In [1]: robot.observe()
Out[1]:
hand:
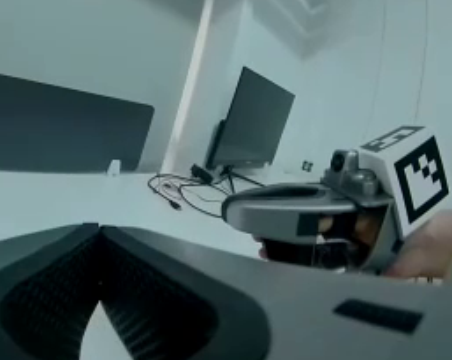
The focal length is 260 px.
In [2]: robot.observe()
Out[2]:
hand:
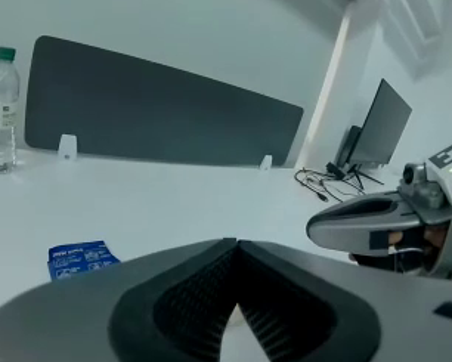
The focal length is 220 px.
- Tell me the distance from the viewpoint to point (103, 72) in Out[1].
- 88.0 cm
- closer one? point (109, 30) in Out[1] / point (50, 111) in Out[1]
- Point (50, 111) in Out[1]
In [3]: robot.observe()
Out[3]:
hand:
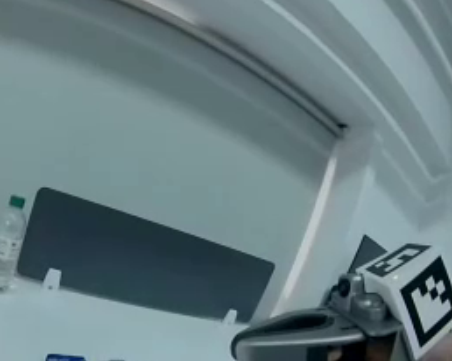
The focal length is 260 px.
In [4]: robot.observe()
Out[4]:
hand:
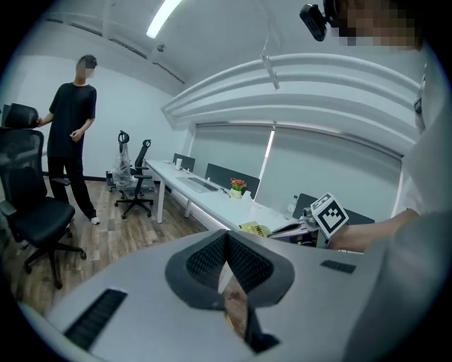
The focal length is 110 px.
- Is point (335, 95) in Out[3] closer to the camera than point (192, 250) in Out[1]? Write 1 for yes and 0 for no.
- 0
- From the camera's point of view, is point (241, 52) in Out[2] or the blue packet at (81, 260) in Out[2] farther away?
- Point (241, 52) in Out[2]
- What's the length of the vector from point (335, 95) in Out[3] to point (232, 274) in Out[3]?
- 99.7 cm
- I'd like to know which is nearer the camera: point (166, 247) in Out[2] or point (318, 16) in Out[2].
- Point (166, 247) in Out[2]
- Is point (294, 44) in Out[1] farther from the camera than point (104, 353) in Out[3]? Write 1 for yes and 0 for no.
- 1
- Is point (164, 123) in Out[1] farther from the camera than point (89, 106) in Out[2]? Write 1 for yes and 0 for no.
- 1
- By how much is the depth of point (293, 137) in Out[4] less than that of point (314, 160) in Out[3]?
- 28.4 cm
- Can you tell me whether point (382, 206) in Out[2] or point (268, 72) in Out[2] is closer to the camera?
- Point (382, 206) in Out[2]
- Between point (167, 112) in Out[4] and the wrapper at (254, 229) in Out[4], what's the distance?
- 332.1 cm
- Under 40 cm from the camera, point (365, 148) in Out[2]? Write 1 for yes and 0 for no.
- 0
